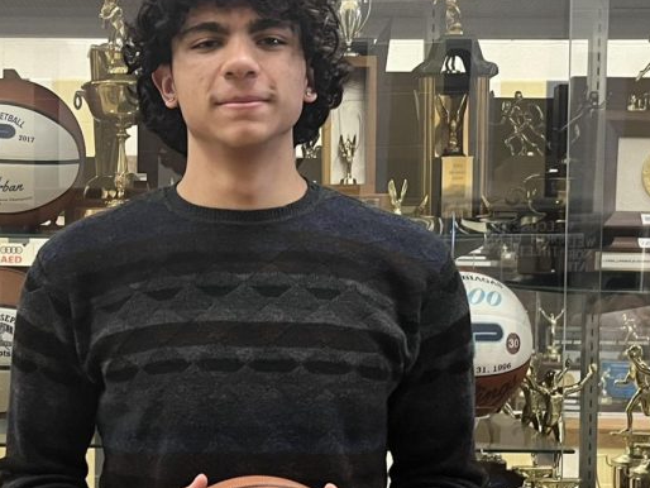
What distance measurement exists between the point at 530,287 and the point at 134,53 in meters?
0.85

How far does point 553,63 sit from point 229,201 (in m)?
0.86

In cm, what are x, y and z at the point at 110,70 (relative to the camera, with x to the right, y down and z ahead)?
(-38, -31, 195)

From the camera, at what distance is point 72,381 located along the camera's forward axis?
1340mm

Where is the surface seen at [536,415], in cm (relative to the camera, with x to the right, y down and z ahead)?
(37, 30, 196)

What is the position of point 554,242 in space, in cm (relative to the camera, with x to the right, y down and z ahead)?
(39, 0, 194)

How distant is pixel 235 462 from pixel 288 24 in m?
0.52

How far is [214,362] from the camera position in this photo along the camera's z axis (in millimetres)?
1271

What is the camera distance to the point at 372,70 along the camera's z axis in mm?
2033

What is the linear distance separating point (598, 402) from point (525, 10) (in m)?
0.70

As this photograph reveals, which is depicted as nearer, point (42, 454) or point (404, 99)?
point (42, 454)

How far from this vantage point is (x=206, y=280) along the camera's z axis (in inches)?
51.1

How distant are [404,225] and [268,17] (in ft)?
0.99

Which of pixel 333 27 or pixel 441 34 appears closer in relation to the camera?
pixel 333 27

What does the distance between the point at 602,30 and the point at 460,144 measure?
295 millimetres

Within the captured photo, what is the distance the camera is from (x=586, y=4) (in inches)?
77.8

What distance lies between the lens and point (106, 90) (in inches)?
76.2

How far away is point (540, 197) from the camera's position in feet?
6.51

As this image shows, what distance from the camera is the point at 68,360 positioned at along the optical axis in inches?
52.6

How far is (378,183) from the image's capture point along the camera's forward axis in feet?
6.55

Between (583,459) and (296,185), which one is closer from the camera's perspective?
(296,185)
